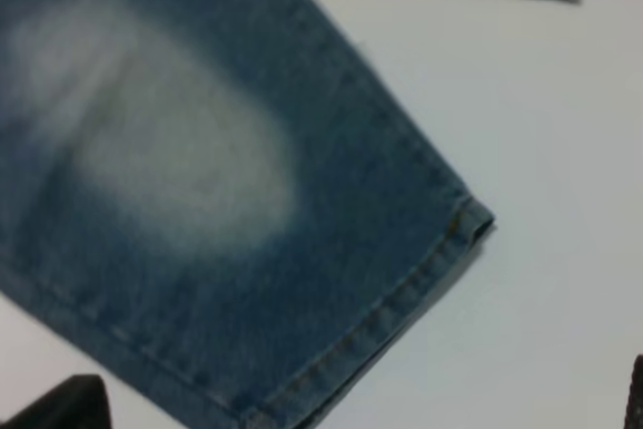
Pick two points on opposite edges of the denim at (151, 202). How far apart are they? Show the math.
Actual size ≈ 22.8 cm
Edge pixels: (42, 321), (324, 18)
Size in pixels = √((324 - 42)² + (321 - 18)²) = 414 px
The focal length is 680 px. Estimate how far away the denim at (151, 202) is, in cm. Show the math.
Depth = focal length × actual size / size in pixels = 680 × 22.8 / 414 = 37.4 cm
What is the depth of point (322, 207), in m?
0.365
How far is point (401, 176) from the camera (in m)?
0.380
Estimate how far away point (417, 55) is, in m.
0.411
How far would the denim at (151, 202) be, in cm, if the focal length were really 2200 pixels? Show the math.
Depth = focal length × actual size / size in pixels = 2200 × 22.8 / 414 = 121.2 cm
